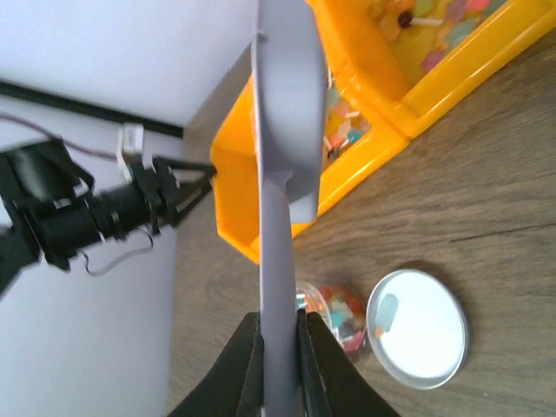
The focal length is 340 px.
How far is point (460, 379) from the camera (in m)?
0.23
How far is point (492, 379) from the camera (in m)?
0.21
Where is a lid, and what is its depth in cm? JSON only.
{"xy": [415, 319], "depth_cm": 26.1}
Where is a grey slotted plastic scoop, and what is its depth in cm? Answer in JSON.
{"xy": [288, 56], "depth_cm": 10.5}
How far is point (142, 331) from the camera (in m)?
0.80
